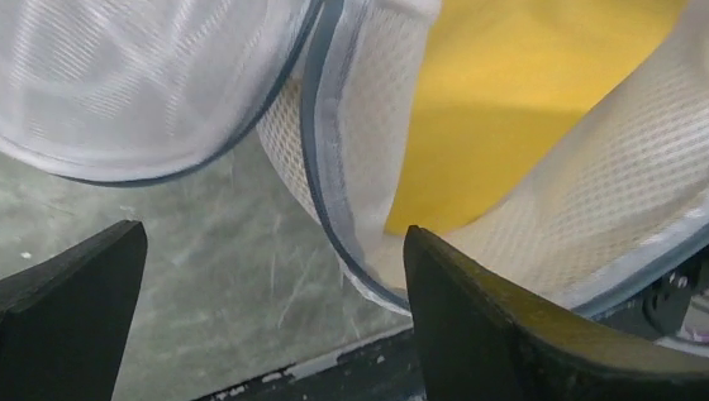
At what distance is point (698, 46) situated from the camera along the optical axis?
0.702 feet

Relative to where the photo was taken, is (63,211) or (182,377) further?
(182,377)

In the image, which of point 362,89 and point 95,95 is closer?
point 362,89

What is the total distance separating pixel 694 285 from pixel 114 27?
486mm

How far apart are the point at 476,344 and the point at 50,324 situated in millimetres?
72

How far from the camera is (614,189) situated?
0.752 ft

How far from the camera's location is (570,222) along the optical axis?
0.775ft

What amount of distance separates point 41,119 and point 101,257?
0.130m

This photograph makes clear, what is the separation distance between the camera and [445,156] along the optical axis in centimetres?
24.1

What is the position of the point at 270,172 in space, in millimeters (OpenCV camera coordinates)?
(-42, -14, 269)

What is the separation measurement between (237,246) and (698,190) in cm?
19.9

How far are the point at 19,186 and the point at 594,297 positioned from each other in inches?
9.05

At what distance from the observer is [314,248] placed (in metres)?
0.302

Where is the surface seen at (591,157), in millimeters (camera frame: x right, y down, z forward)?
(98, -18, 239)

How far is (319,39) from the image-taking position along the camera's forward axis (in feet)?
0.498

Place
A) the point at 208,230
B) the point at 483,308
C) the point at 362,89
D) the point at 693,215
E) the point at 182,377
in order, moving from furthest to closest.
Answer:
the point at 182,377 → the point at 208,230 → the point at 693,215 → the point at 362,89 → the point at 483,308

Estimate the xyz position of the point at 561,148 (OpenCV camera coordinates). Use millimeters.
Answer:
(91, -24, 253)

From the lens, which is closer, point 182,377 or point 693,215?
point 693,215

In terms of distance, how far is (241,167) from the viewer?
0.855 feet

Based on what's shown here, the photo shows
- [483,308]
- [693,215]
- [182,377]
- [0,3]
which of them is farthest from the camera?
[182,377]

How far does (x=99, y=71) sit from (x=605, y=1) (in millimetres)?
199

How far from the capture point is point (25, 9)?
0.190 meters

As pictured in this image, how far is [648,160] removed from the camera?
223 millimetres
